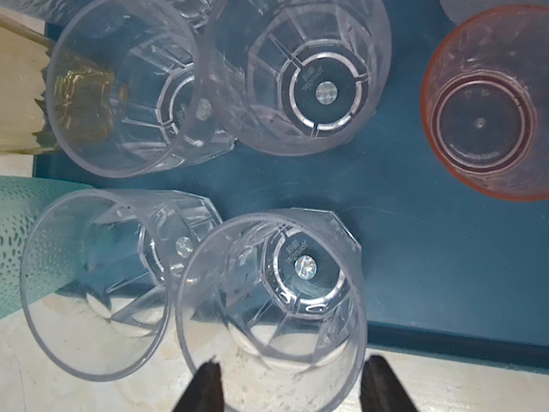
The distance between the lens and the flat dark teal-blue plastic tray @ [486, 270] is 0.242 metres.
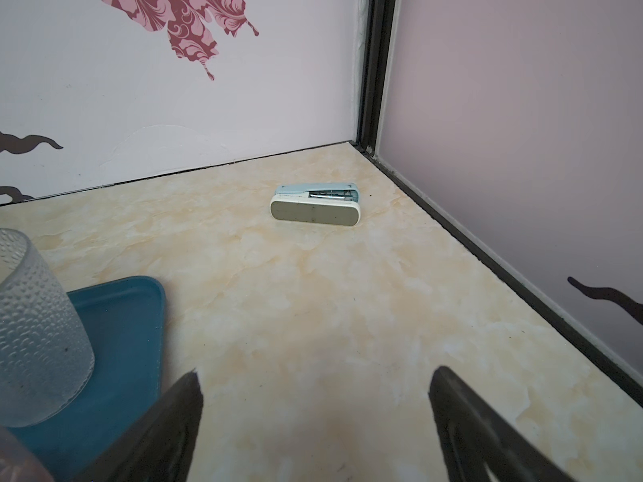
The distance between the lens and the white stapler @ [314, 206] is 0.314 metres.
